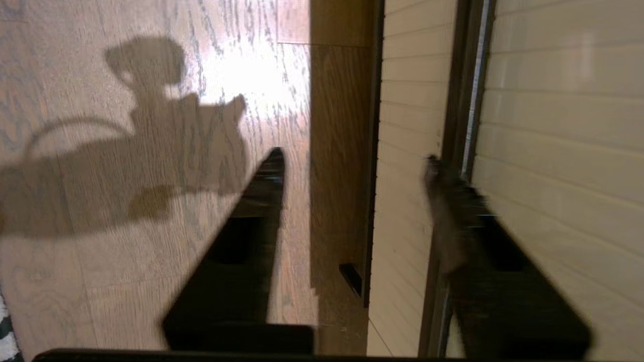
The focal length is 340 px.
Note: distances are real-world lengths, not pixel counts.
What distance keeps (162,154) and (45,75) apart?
141 mm

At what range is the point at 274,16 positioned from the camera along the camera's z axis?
41.0cm

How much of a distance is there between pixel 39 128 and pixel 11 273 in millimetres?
181

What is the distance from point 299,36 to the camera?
1.389 feet

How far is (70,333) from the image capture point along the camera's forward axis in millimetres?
449

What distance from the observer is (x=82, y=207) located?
1.353ft

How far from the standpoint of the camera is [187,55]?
1.306 ft

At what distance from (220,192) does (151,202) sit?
3.37 inches

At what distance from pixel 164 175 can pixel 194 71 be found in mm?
134

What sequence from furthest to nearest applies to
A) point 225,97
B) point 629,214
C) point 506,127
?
point 225,97, point 506,127, point 629,214

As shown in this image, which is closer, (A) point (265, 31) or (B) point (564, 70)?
(B) point (564, 70)

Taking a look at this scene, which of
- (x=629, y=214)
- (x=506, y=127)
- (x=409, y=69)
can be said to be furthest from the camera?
(x=409, y=69)

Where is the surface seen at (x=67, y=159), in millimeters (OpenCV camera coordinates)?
(-295, -25, 394)

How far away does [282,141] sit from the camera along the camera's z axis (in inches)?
17.95

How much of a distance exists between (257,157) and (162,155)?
0.384 ft

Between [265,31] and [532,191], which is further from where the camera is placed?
[265,31]

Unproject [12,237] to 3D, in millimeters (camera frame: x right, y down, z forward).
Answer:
(-362, 66, 398)

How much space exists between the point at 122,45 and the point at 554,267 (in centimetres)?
44.8

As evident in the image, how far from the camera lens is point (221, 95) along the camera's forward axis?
42.0 centimetres

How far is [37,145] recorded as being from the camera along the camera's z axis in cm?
38.2

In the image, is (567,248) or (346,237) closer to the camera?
(567,248)

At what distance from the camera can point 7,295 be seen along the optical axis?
16.26 inches

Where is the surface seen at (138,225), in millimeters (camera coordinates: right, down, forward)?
(-236, 58, 438)
